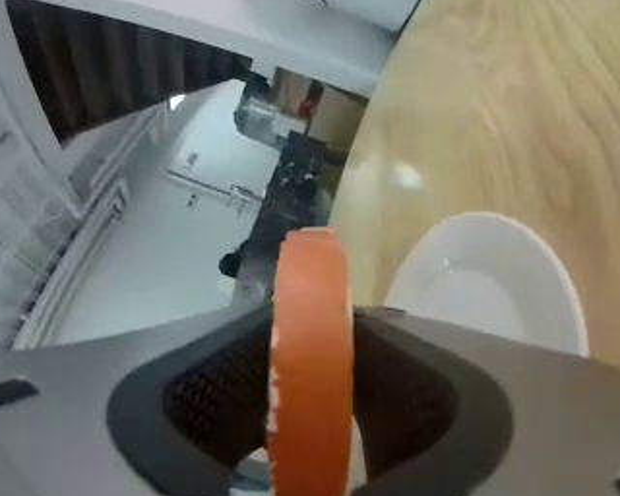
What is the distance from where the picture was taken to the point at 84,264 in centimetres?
268.9

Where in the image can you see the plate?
(489, 283)

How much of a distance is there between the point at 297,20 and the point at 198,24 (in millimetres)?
415

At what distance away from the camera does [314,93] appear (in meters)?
1.400

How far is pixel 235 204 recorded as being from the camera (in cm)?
353.6

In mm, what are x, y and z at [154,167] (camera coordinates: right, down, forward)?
(-1991, -929, 3351)

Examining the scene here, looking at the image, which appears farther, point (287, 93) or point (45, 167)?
point (45, 167)

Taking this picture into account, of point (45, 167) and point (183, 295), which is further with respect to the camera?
point (183, 295)

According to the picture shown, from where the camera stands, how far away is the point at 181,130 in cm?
360.8

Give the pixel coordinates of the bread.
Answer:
(310,446)

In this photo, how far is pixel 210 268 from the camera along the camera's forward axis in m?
3.228

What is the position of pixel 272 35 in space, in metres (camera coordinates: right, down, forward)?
(-0.141, -0.747, 0.853)

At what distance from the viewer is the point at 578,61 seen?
0.088 metres

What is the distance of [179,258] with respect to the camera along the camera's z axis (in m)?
3.158

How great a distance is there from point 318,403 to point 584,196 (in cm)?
12.5

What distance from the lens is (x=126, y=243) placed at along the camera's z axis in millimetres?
3015

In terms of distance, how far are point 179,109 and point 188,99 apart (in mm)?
246

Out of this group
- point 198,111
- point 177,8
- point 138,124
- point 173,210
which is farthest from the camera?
point 198,111

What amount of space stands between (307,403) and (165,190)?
3.751 meters
